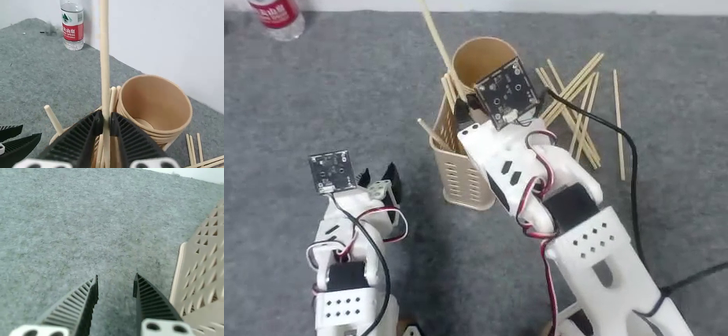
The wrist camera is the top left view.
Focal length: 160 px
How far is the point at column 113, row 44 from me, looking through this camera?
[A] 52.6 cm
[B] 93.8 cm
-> A
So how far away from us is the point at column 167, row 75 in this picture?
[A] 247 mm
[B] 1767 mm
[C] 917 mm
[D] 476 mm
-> D
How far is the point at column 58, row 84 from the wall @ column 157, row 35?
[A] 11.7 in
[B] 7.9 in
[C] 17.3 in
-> A
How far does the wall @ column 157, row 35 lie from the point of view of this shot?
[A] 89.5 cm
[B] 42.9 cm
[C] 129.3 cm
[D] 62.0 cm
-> B
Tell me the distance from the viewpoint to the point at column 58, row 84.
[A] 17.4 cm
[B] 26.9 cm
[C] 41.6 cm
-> C
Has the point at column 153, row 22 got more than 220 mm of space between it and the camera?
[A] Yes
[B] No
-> A
